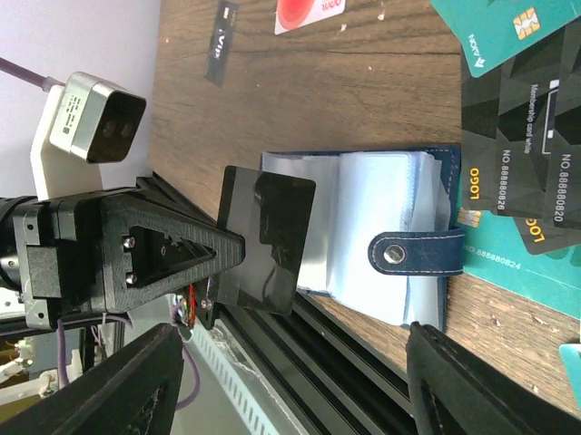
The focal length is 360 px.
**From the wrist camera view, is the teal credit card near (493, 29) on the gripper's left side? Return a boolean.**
False

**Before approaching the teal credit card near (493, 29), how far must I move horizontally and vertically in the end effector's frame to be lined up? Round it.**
Move the gripper 0.09m right and 0.08m up.

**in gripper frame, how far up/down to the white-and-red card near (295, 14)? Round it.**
It's 0.10m up.

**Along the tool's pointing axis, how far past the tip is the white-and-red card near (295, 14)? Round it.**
Estimated 0.26m.

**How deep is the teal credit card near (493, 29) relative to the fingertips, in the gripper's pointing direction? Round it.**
Something like 0.12m.

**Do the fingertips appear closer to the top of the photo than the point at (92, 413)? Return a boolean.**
True.

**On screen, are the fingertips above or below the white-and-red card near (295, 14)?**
In the image, the fingertips are below the white-and-red card near (295, 14).

